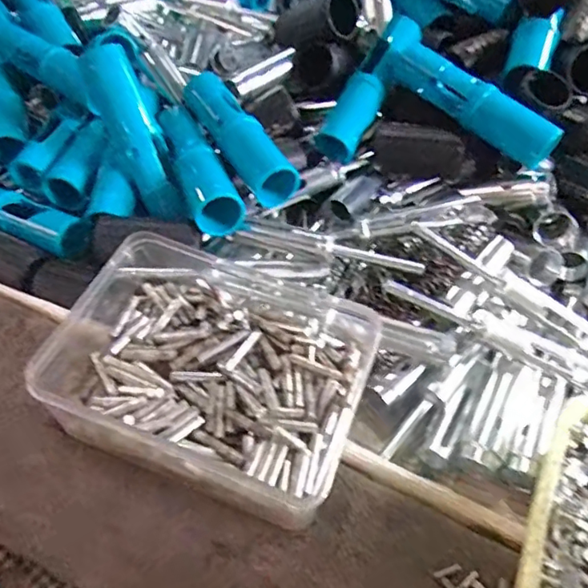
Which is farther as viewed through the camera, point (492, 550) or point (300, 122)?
point (300, 122)

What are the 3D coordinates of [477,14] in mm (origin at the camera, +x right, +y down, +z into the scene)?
(148, -226, 432)

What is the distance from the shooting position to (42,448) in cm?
27.5

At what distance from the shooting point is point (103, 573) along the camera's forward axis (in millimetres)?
259

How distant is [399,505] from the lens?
0.265m

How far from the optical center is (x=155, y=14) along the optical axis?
19.48 inches

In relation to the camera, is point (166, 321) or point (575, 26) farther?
point (575, 26)

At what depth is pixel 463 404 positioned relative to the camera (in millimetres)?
307

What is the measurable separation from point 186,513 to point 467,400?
0.545 feet

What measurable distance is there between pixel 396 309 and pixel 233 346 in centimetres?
11.0

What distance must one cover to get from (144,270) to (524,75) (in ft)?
0.923

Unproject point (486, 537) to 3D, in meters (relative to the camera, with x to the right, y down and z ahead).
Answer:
(0.093, 0.118, 0.259)

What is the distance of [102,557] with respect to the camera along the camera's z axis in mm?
261

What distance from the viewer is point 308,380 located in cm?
27.4

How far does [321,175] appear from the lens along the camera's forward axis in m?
0.379

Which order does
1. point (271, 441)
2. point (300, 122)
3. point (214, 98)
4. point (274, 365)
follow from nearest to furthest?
point (271, 441) < point (274, 365) < point (214, 98) < point (300, 122)

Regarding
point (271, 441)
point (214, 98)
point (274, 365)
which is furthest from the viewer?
point (214, 98)

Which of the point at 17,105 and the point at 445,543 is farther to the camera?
the point at 17,105

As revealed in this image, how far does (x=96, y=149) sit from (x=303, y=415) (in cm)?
23.5

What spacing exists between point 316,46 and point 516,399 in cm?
27.9

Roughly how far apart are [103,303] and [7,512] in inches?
4.58

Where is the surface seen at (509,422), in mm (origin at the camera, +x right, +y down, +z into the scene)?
(119, 71, 297)

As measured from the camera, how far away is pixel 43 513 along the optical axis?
10.64 inches
